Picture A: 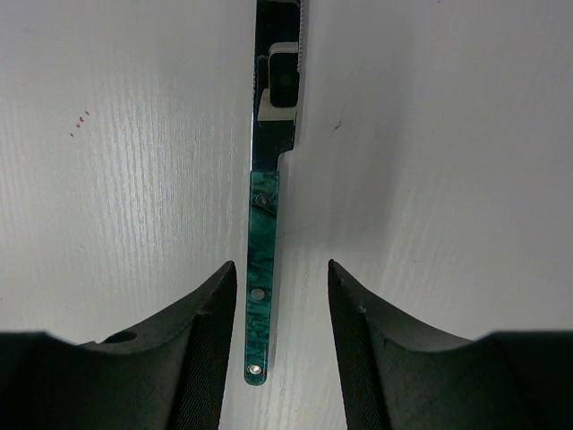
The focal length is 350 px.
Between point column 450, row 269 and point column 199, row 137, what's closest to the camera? Point column 199, row 137.
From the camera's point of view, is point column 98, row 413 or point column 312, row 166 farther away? Point column 312, row 166.
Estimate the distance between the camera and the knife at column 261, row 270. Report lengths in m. 0.161 m.
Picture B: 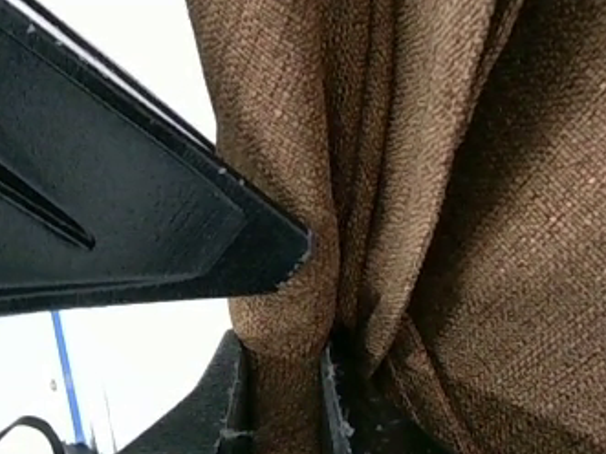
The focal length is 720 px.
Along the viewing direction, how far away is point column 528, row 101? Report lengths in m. 0.103 m.
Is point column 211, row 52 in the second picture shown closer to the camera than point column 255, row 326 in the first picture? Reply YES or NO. YES.
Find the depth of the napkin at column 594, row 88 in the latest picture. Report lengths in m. 0.095 m.
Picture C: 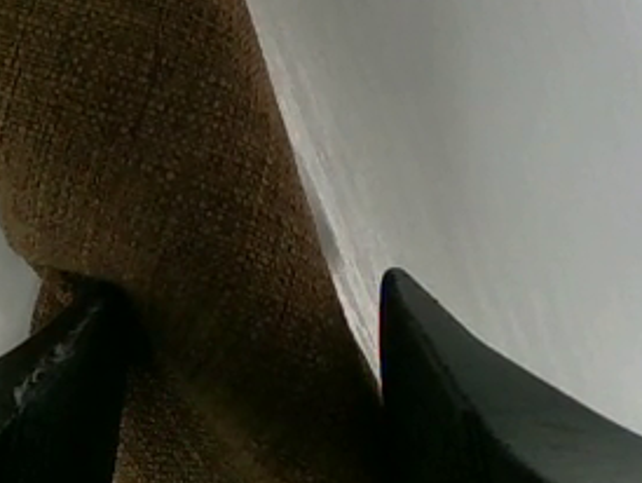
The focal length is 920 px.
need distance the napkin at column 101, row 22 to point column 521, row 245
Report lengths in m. 0.091 m.
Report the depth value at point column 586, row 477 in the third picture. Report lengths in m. 0.071 m.
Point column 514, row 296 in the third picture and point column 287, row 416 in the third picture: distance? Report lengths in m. 0.058 m.
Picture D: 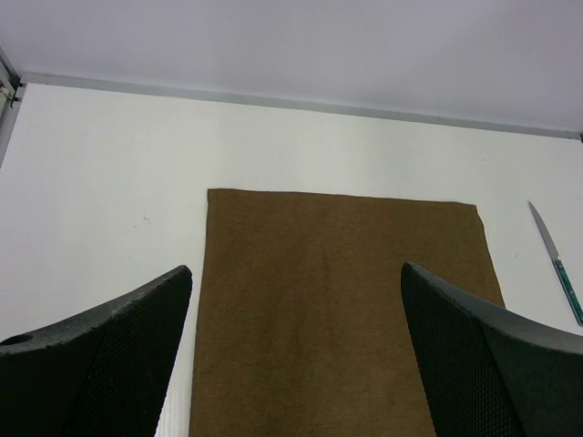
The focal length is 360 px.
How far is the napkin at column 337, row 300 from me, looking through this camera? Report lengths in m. 0.518 m.
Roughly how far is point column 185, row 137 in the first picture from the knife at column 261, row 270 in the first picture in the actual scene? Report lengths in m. 0.067 m.
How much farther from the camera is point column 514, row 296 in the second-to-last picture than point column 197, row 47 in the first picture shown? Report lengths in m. 0.044 m.
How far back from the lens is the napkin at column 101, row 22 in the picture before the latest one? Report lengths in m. 0.120 m.
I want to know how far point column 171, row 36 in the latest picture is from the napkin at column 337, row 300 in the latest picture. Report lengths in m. 0.465 m.
